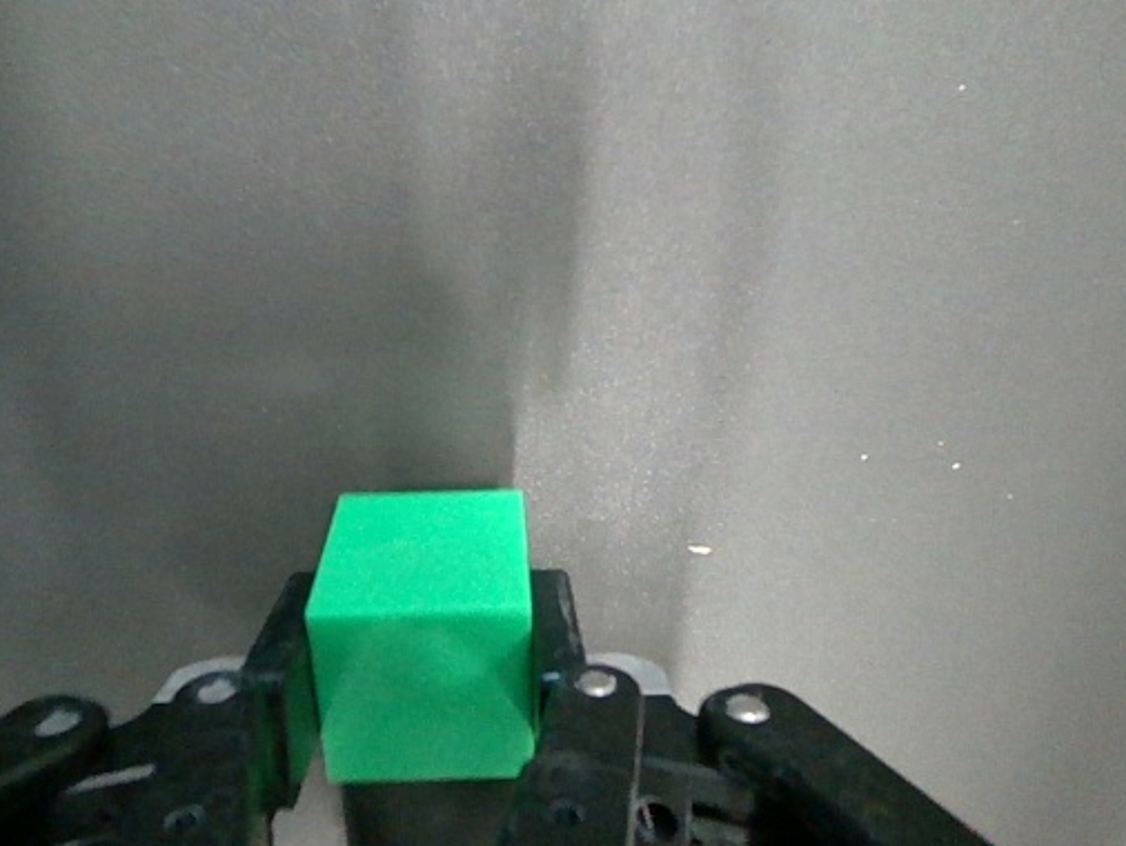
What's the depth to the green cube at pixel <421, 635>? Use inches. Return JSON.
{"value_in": 5.3}

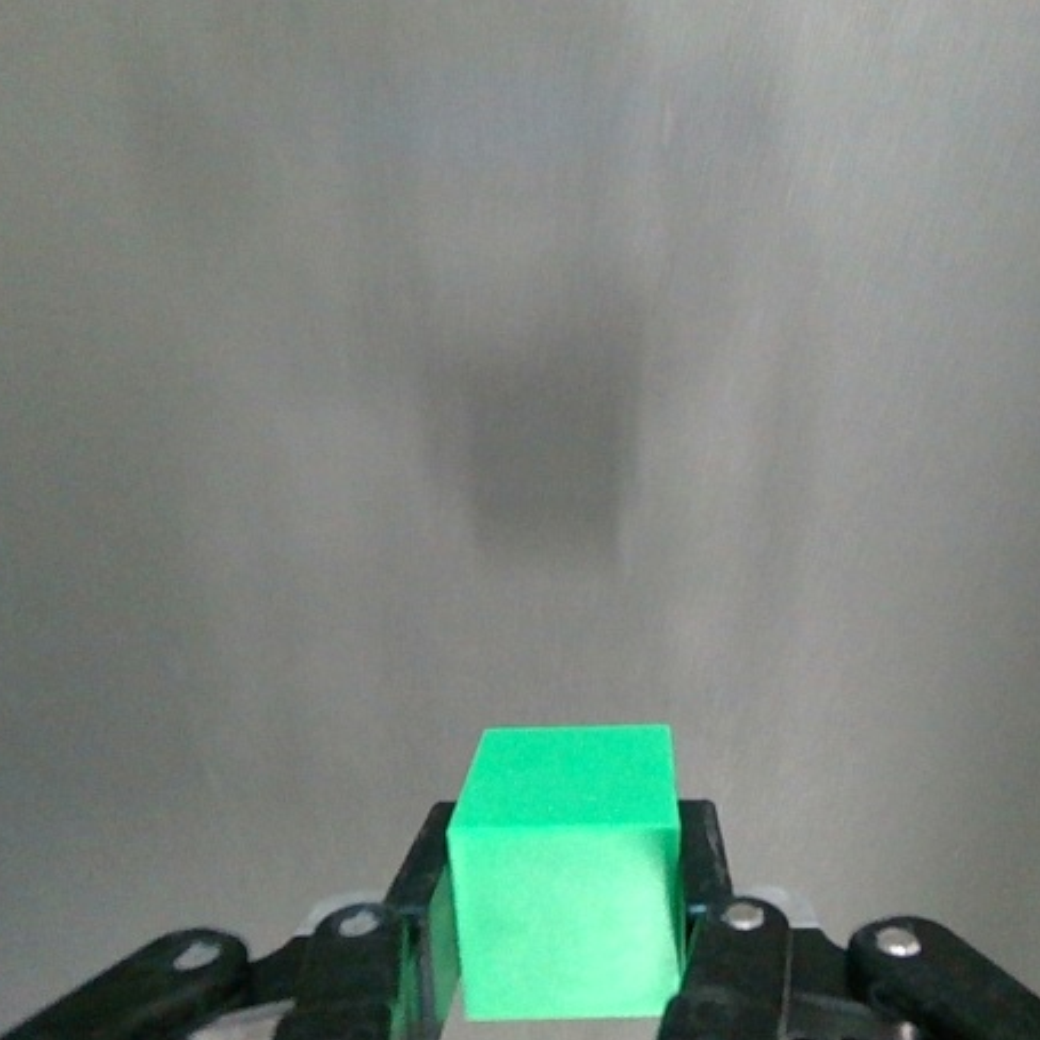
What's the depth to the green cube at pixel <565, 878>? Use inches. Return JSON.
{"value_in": 5.3}

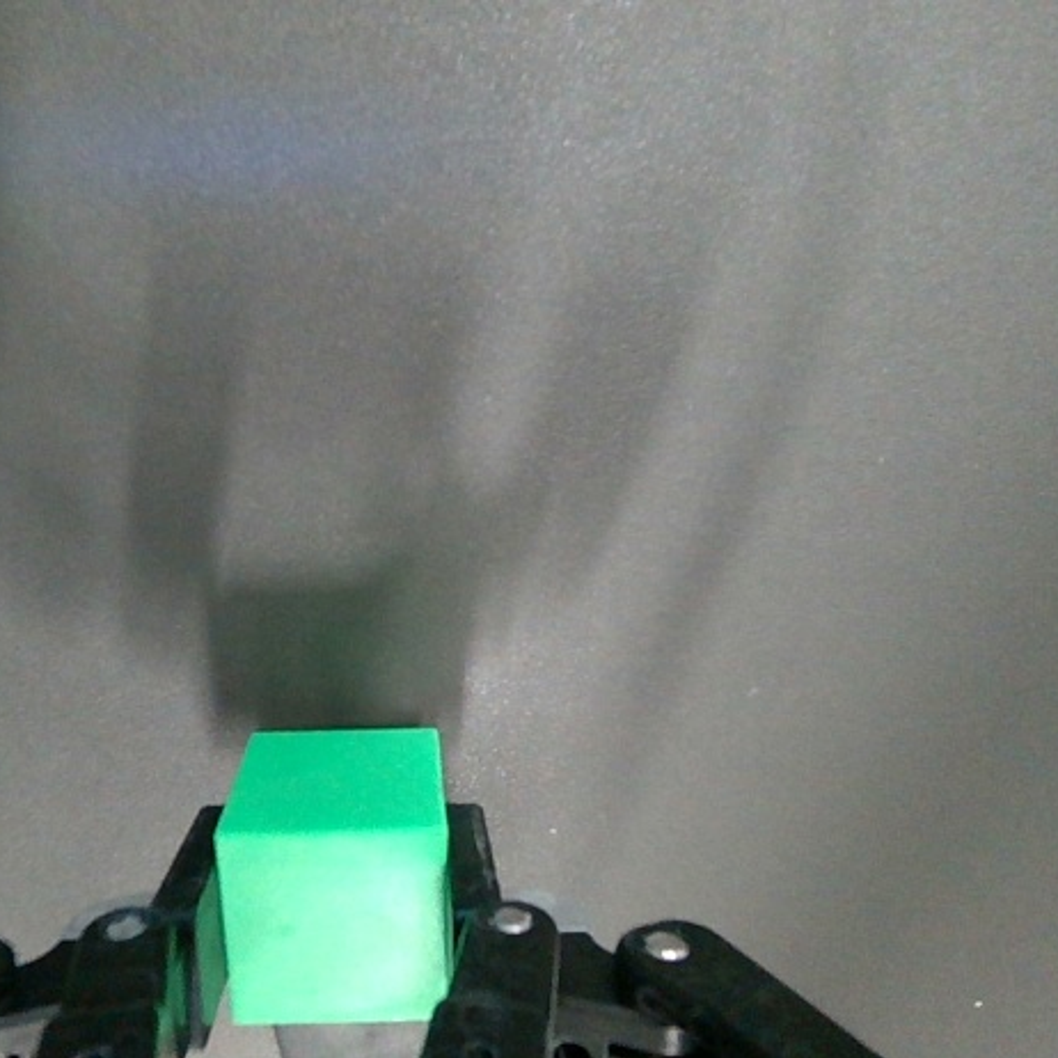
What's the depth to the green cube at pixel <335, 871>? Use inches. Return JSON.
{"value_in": 5.3}

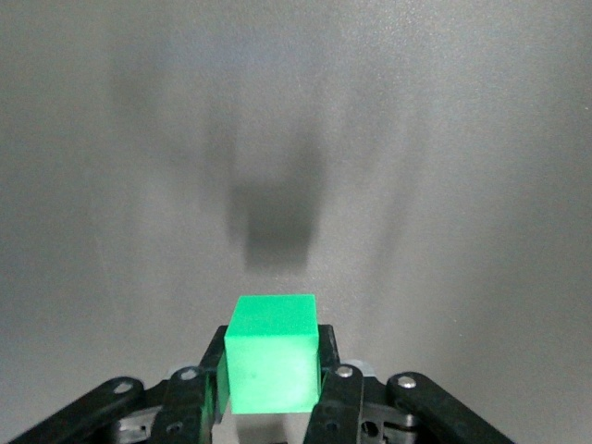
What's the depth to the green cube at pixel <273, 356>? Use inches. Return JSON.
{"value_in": 5.3}

